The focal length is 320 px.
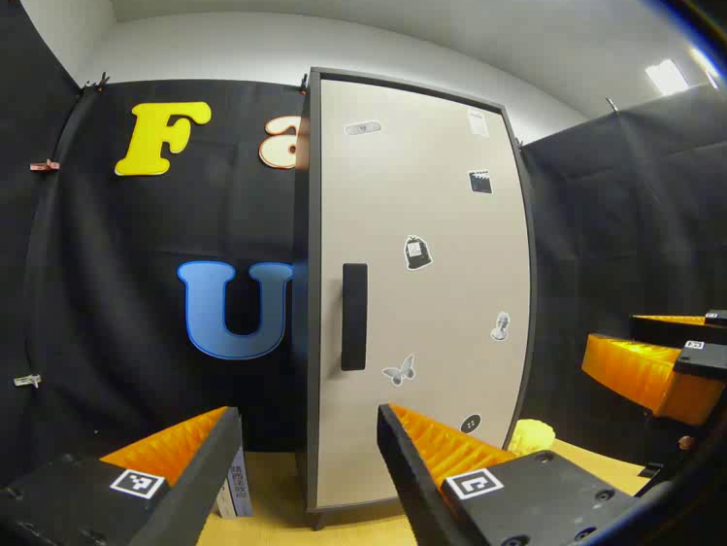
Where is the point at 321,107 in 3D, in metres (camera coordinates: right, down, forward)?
(-0.053, -0.285, 0.407)

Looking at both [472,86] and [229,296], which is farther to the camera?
[472,86]

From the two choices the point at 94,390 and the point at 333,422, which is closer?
the point at 333,422

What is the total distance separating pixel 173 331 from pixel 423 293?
2.214 feet

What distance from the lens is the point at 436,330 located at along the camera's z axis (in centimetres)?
42.4

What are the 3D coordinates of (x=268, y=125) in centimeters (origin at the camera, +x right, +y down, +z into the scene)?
(-29.9, -56.0, 89.3)

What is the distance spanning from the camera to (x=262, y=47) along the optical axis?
3.118ft

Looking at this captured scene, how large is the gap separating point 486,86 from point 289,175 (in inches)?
57.52

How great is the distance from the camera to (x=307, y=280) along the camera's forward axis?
1.273 feet

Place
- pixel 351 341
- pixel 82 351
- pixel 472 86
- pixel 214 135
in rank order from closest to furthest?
pixel 351 341 → pixel 82 351 → pixel 214 135 → pixel 472 86

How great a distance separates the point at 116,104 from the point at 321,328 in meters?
1.061

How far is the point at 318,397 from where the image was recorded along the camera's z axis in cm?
38.1

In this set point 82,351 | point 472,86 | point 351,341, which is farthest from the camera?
point 472,86

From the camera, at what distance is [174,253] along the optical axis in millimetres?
731

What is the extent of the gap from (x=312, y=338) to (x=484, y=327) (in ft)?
0.855

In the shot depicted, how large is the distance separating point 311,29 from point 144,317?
5.351ft

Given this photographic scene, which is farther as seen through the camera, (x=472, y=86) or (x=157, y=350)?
(x=472, y=86)

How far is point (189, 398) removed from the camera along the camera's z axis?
0.712 meters

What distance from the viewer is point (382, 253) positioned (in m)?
0.409

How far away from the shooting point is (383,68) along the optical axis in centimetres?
119.7

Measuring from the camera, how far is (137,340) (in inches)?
26.03

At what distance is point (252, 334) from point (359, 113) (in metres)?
0.680

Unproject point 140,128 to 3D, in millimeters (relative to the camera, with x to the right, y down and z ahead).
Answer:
(-673, -518, 680)
